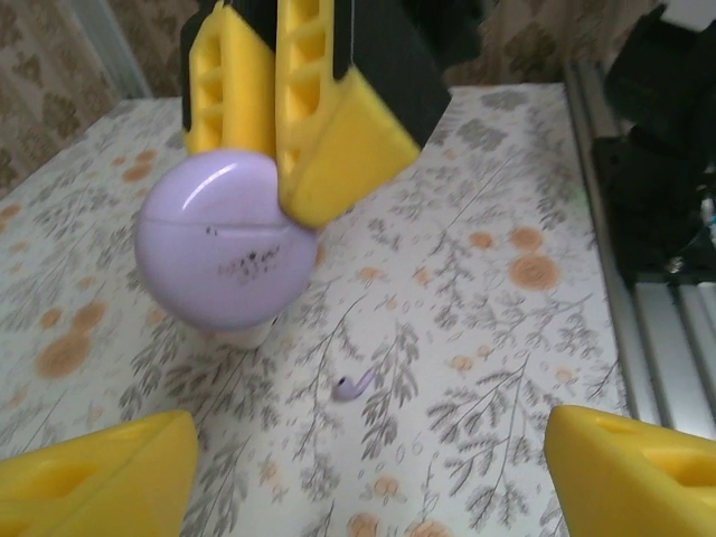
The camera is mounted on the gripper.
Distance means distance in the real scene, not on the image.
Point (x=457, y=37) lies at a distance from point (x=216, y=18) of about 3 in.
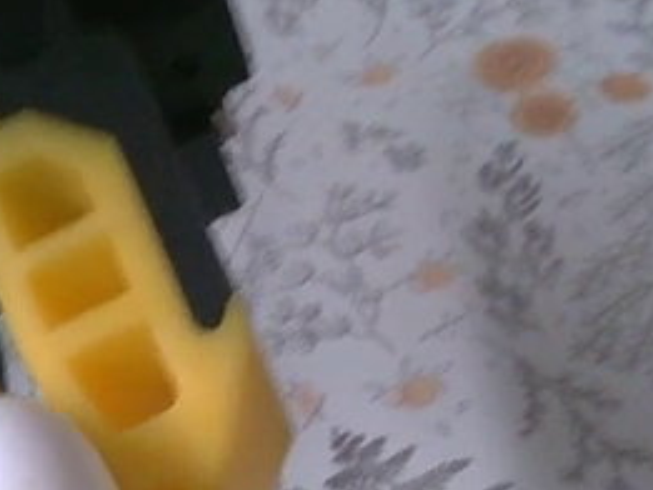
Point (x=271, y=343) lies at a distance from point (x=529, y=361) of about 4 in.
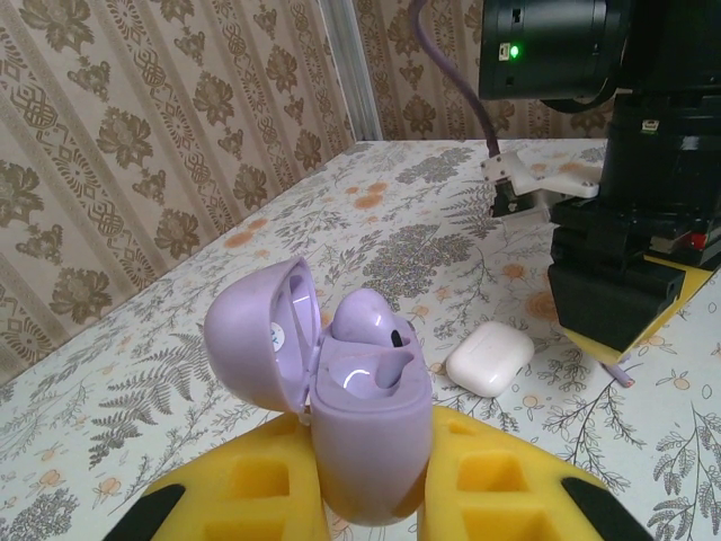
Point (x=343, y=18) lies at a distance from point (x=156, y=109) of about 15 in.
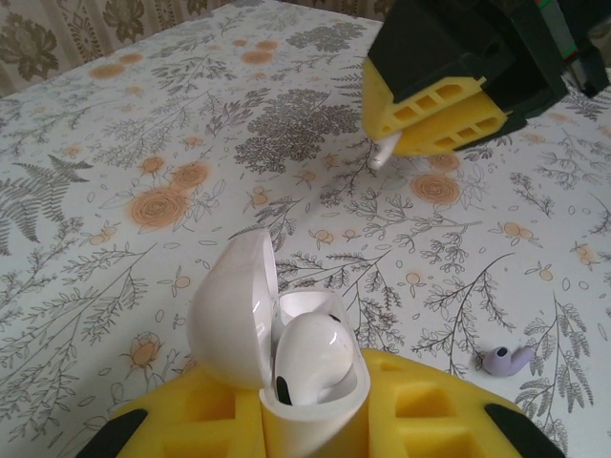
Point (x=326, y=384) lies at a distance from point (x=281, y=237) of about 8 in.
